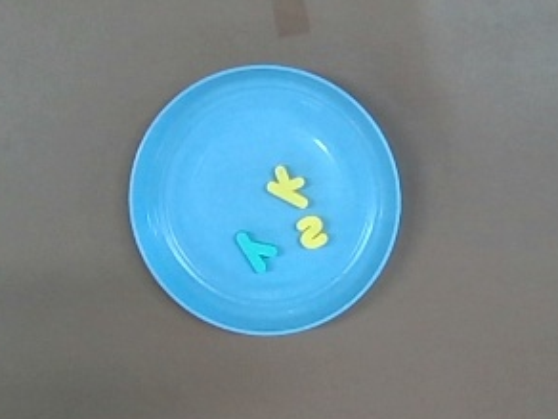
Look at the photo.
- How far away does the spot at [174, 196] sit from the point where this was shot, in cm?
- 55.7 centimeters.
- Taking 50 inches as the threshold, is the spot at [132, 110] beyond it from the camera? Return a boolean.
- False
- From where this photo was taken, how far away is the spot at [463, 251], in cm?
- 56.2 centimeters.
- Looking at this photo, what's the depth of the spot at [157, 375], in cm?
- 58.3 centimeters.
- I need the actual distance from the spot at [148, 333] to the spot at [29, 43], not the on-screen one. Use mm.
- 236 millimeters.
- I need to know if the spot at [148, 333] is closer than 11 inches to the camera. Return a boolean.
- False
